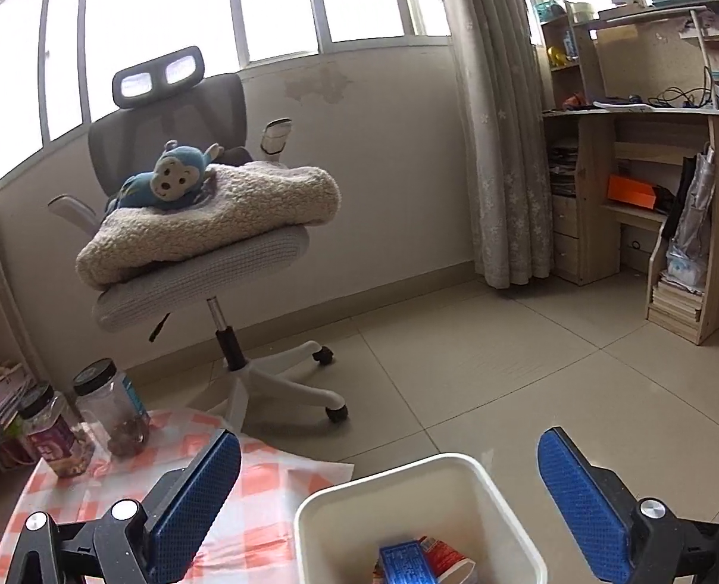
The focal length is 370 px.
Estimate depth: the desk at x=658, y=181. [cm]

Around 105.4 cm

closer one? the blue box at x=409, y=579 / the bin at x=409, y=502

The blue box

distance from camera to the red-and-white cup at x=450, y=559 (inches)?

Around 14.5 in

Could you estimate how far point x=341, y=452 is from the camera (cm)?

Around 79.6 cm

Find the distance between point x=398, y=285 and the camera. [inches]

Around 60.5 in

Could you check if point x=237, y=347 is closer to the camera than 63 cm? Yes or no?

No

